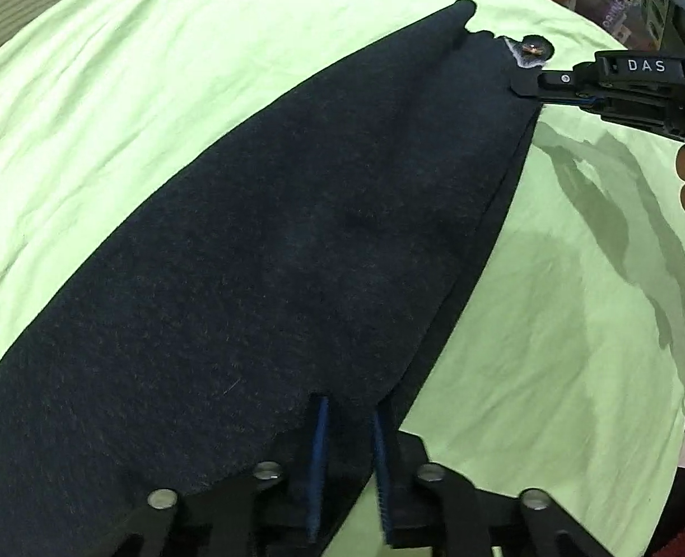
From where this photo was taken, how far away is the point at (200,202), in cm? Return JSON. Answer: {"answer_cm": 15.3}
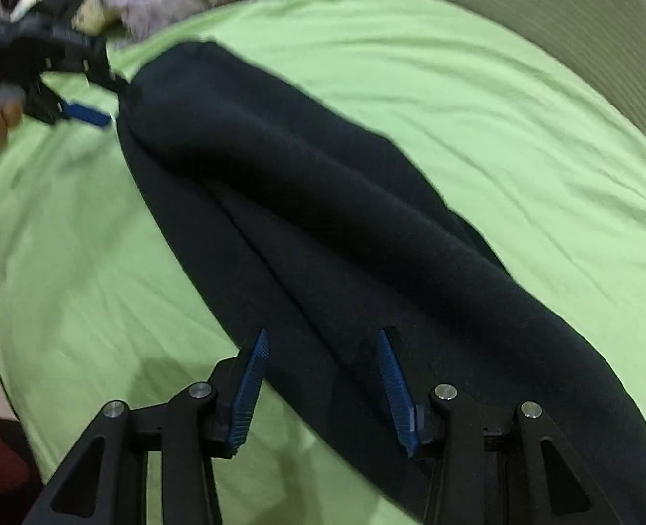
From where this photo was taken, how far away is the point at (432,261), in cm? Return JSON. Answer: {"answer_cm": 12.6}
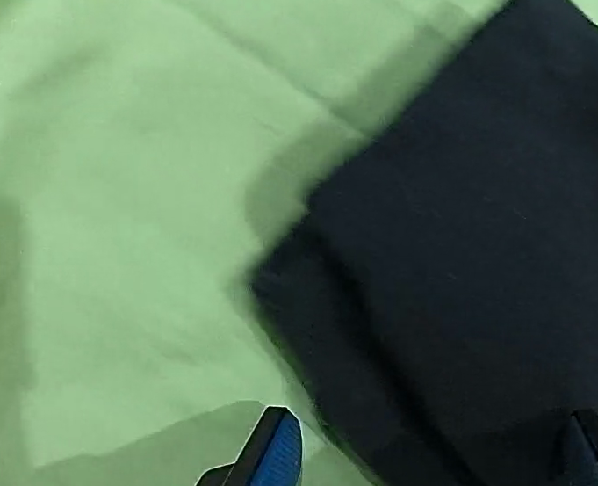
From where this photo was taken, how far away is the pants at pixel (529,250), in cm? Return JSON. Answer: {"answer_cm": 14.1}
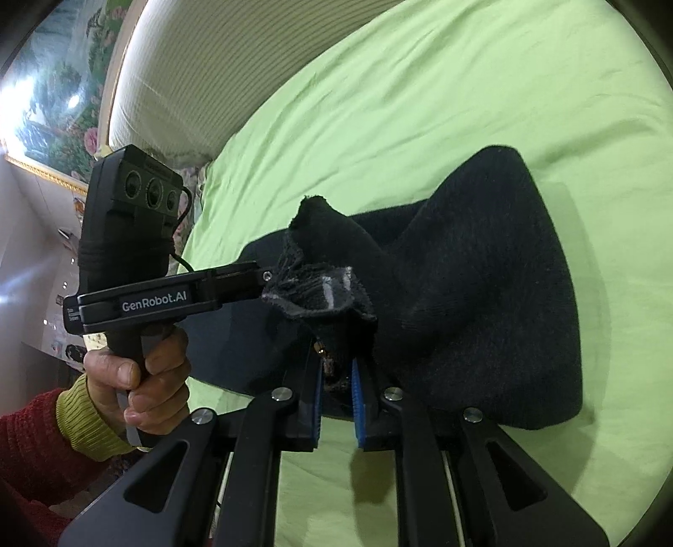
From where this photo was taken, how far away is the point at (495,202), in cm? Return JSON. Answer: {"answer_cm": 11.5}
